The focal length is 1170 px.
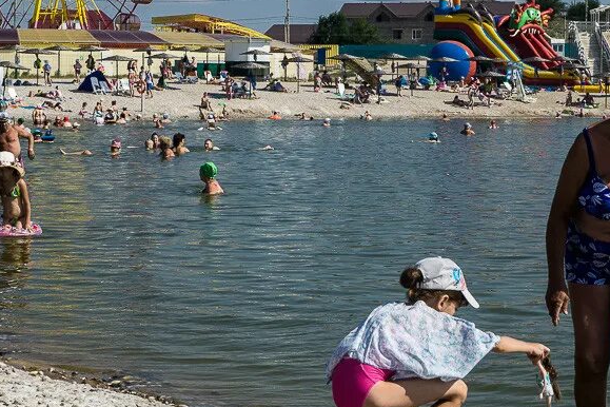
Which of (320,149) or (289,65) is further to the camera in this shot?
(289,65)

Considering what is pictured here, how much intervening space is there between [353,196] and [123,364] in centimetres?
1309

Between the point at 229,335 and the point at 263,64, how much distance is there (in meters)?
52.3

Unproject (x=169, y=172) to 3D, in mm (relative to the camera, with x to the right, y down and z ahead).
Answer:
(-2908, -670, 25271)

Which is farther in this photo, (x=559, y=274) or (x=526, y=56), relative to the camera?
(x=526, y=56)

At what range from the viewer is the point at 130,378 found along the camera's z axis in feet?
26.0

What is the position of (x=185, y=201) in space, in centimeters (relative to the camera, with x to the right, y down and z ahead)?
(-196, -3, 1950)

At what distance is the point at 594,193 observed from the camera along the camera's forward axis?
5.04 m

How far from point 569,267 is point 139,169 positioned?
21.2 meters

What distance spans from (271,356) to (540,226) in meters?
8.90

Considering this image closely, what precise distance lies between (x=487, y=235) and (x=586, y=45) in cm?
5452

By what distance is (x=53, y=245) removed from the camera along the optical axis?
13924 mm

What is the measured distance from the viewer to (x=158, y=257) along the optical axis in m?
13.2

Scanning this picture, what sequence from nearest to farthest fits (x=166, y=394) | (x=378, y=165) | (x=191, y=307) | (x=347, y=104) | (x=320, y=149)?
(x=166, y=394), (x=191, y=307), (x=378, y=165), (x=320, y=149), (x=347, y=104)

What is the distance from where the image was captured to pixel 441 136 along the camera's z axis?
42.1m

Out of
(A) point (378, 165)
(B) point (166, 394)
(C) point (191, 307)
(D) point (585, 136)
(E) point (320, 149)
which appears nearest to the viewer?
(D) point (585, 136)

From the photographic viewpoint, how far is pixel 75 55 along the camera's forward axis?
190ft

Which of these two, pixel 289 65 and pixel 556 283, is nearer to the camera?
pixel 556 283

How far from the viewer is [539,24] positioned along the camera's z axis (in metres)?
62.1

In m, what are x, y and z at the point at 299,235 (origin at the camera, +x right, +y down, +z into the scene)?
(-0.07, 0.42, 15.44)

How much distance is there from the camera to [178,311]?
10.2m

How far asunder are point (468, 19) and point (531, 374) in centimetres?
5472

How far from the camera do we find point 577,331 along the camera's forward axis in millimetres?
5414
